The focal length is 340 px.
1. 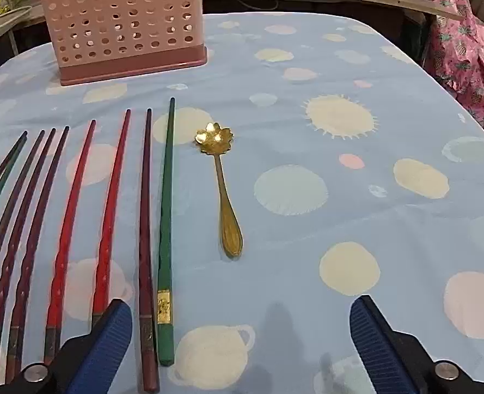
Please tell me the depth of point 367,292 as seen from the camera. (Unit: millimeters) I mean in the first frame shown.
171

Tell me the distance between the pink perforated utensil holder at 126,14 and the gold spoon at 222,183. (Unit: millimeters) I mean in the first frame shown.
236

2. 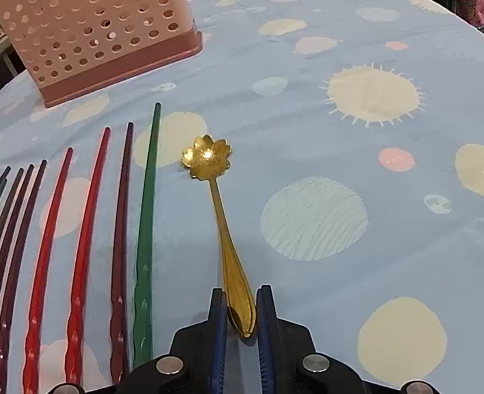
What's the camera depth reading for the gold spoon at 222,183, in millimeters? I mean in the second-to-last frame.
232

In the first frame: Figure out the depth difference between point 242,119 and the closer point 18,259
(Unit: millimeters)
99

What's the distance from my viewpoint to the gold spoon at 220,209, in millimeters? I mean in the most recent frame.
170

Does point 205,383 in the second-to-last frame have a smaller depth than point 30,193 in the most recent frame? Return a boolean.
True

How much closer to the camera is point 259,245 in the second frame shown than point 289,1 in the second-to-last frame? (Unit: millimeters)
522

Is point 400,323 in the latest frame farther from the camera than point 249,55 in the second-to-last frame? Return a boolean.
False

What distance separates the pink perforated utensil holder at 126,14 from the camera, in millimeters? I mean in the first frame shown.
315

